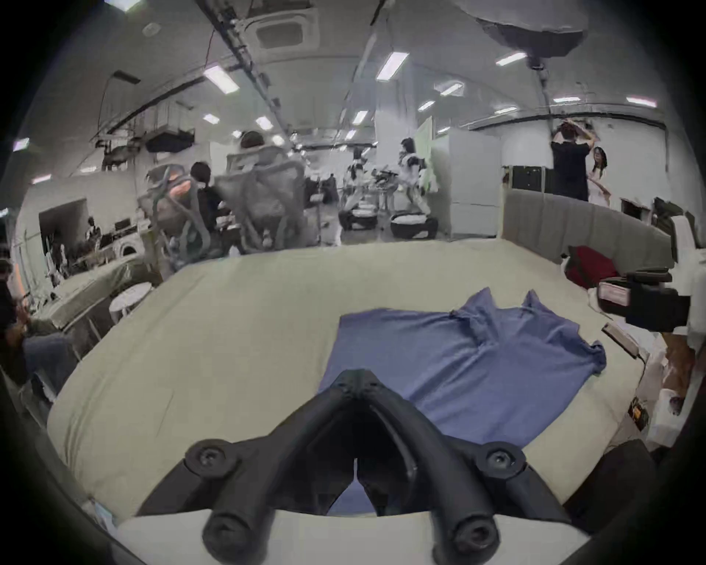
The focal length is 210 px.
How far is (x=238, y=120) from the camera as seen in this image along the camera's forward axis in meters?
5.120

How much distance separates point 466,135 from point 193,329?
12.171 ft

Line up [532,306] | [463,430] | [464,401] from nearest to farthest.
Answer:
[463,430] → [464,401] → [532,306]

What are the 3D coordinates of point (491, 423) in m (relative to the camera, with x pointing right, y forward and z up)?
(0.192, 0.207, -0.196)

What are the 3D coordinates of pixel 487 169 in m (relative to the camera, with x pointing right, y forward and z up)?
(2.111, 2.558, 1.802)

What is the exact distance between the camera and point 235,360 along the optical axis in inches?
13.73

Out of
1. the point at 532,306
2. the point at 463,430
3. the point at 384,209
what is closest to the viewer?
the point at 463,430

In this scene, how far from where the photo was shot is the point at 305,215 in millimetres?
1163

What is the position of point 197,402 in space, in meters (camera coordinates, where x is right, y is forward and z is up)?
(-0.261, 0.248, -0.200)

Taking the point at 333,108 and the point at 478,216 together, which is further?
the point at 333,108

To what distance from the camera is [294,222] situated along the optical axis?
3.723 feet

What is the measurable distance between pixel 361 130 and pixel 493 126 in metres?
5.039

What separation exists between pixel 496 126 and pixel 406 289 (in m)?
8.798

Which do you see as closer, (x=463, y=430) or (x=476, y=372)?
(x=463, y=430)

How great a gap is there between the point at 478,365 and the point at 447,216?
323.9 cm

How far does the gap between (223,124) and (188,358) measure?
28.007ft

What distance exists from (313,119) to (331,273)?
325.25 inches

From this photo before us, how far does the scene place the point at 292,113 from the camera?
5942 mm

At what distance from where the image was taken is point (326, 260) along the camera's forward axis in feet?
2.799

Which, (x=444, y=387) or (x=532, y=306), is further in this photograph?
(x=532, y=306)

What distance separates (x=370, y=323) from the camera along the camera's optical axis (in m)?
0.438

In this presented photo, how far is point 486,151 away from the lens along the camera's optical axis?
7.984ft

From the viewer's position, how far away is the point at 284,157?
870 mm
